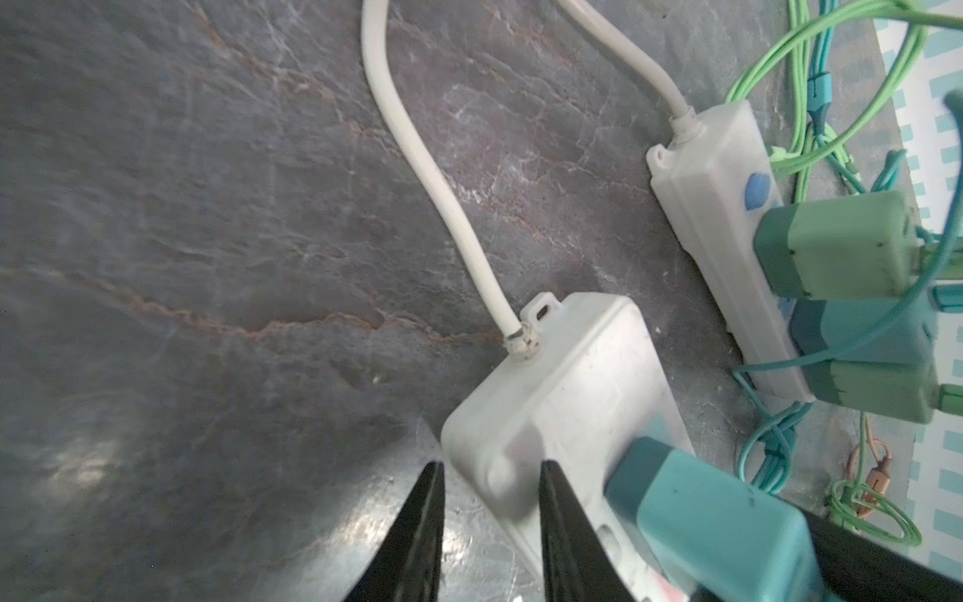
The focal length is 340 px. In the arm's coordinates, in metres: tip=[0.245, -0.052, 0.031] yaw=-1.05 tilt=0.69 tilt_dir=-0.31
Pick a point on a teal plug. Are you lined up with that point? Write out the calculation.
Teal plug: at (718, 520)
Spot straight below the gripper: (484, 485)
Offset right in the picture ~ 0.054 m
Offset up in the picture ~ -0.009 m
Picture right, in the arm's axes = (cos(yaw), sin(yaw)) = (cos(-1.05), sin(-1.05)) = (0.498, -0.867)
Picture up, in the arm's axes = (-sin(yaw), cos(yaw)) = (0.867, 0.498)
Move = offset right * picture right + offset up * picture up = 0.054 * (0.498, -0.867) + (-0.009) * (0.867, 0.498) = (0.019, -0.051) m
New position = tip + move = (0.245, -0.052) + (0.019, -0.051) = (0.264, -0.103) m
Distance to move = sqrt(0.019**2 + (-0.051)**2) = 0.054 m
Lined up (within 0.02 m)? 0.054 >= 0.02, so no
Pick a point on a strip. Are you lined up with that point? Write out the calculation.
Strip: at (573, 375)
Spot straight below the gripper: (484, 485)
Offset right in the picture ~ 0.028 m
Offset up in the picture ~ 0.027 m
Picture right, in the arm's axes = (cos(yaw), sin(yaw)) = (cos(-1.05), sin(-1.05)) = (0.498, -0.867)
Picture up, in the arm's axes = (-sin(yaw), cos(yaw)) = (0.867, 0.498)
Move = offset right * picture right + offset up * picture up = 0.028 * (0.498, -0.867) + 0.027 * (0.867, 0.498) = (0.037, -0.011) m
New position = tip + move = (0.245, -0.052) + (0.037, -0.011) = (0.282, -0.063) m
Distance to move = sqrt(0.037**2 + (-0.011)**2) = 0.039 m
Lined up (within 0.02 m)? 0.039 >= 0.02, so no
